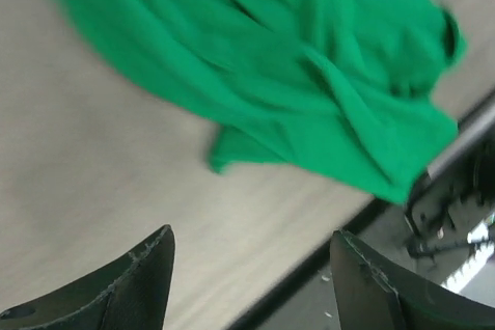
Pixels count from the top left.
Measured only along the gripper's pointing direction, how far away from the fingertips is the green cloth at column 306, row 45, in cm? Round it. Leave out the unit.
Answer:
16
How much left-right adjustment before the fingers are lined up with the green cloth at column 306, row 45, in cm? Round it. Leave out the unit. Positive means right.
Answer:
3
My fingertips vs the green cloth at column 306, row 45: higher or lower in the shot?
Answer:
lower
